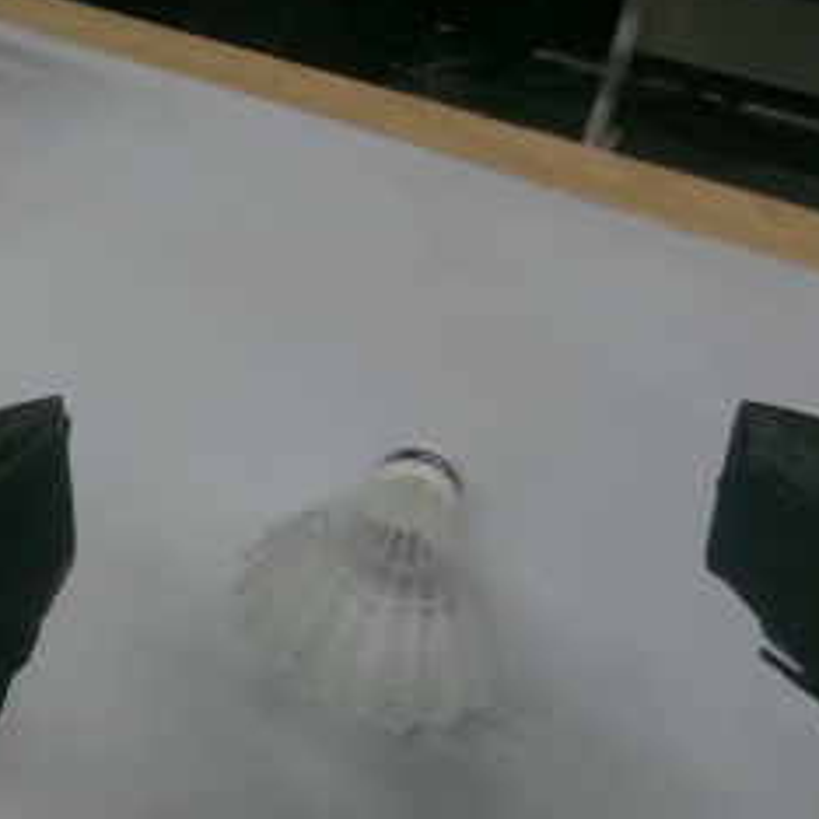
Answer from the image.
Q1. Set the gripper width for the white plastic shuttlecock located at 369,617: how wide is it?
A1. 6.8 cm

Q2. how far away is the white plastic shuttlecock located at 369,617 from the camera in this shot
A2. 21.1 cm

